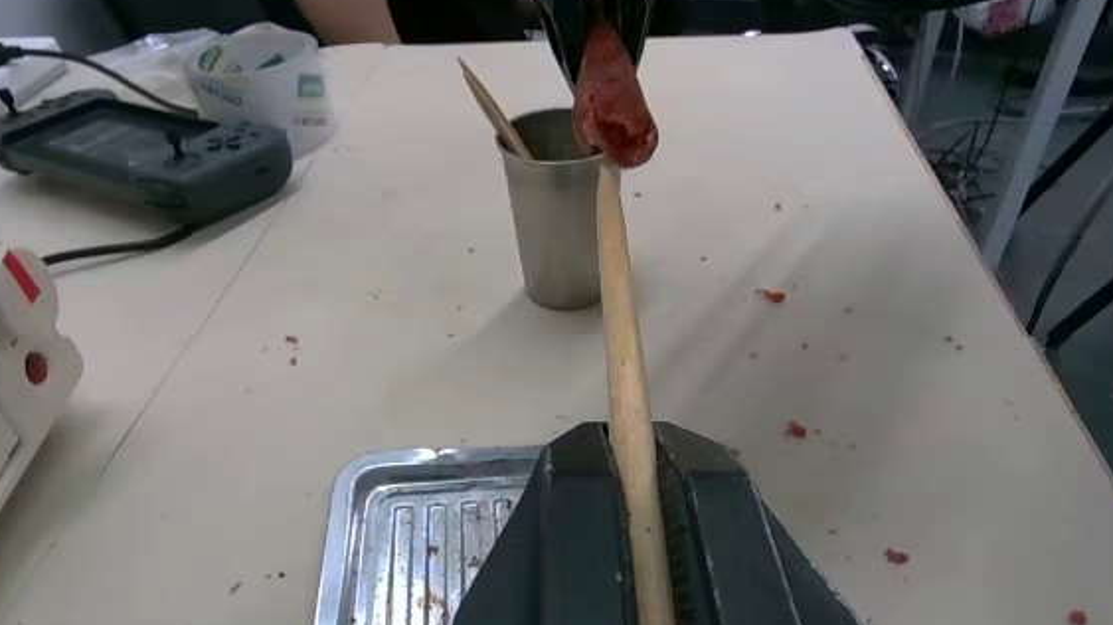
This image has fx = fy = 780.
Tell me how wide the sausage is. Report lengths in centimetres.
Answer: 1.5 cm
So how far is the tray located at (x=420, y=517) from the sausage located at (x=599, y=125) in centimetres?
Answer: 17.2 cm
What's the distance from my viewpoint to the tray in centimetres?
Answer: 28.8 cm
